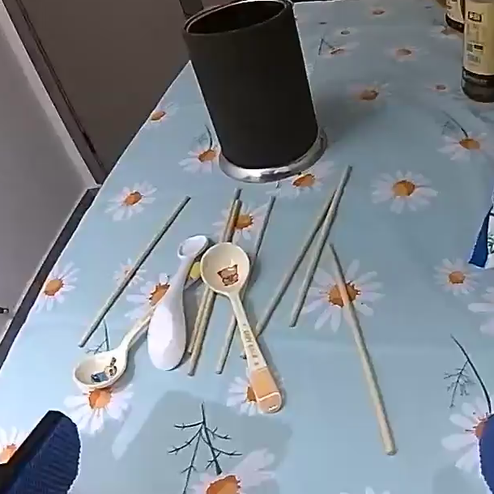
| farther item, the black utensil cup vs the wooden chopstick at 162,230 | the wooden chopstick |
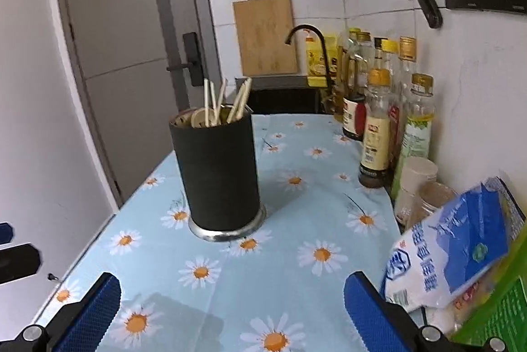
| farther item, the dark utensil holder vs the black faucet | the black faucet |
